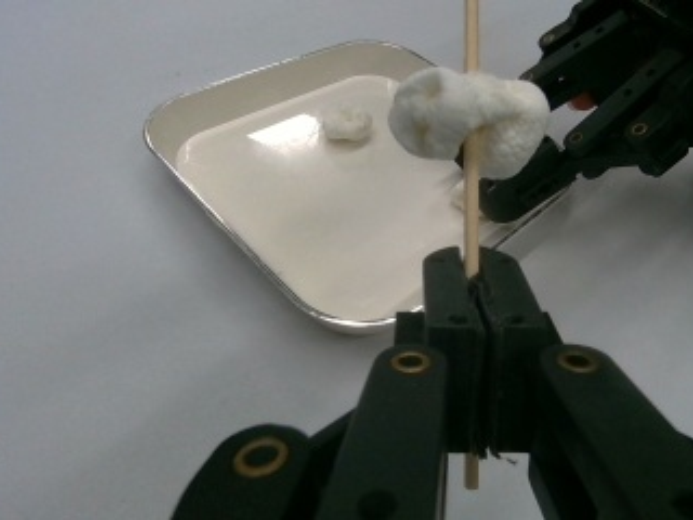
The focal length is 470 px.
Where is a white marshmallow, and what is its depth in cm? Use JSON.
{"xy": [345, 120], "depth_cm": 22.0}
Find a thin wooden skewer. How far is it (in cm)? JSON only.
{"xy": [471, 146], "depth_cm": 10.3}
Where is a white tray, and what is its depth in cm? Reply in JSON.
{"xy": [336, 211], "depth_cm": 19.9}
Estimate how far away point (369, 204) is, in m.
0.20
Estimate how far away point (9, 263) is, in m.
0.16
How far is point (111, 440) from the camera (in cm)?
13.2
